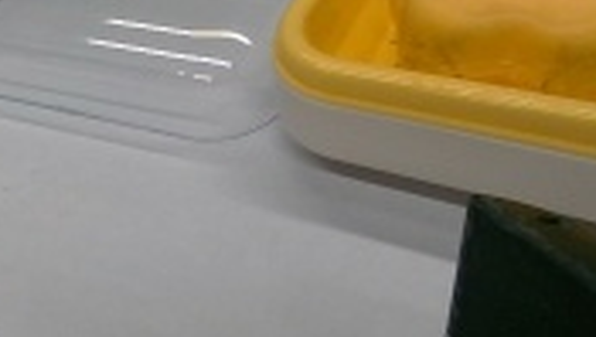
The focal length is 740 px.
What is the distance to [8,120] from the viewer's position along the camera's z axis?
225mm

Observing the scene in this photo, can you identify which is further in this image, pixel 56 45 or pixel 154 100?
pixel 56 45

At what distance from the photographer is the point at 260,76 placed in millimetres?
230

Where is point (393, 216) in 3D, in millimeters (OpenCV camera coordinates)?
(23, 12, 192)

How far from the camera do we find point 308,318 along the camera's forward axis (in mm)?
172

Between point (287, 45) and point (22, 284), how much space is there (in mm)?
90

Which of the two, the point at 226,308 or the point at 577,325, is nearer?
the point at 577,325

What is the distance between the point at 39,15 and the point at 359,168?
0.138 meters

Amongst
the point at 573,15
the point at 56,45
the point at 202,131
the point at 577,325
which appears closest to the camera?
the point at 577,325

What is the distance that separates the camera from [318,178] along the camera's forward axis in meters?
0.201

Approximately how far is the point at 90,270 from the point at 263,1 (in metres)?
0.118

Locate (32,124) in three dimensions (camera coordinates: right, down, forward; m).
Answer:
(-0.083, -0.014, 0.223)

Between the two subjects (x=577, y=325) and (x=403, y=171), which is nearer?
(x=577, y=325)

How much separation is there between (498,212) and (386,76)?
7.7cm

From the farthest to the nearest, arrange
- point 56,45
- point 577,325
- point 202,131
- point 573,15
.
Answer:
point 56,45, point 202,131, point 573,15, point 577,325

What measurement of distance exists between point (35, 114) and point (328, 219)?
10.1 cm

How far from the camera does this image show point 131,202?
0.653 ft

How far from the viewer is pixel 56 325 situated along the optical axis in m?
0.173

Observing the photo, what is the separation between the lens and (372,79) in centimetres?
17.3

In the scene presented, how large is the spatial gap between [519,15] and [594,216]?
0.152 feet

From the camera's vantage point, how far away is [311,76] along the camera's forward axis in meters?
0.178

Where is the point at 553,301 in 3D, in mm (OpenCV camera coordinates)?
(28, 15, 88)

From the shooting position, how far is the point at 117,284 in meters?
0.181
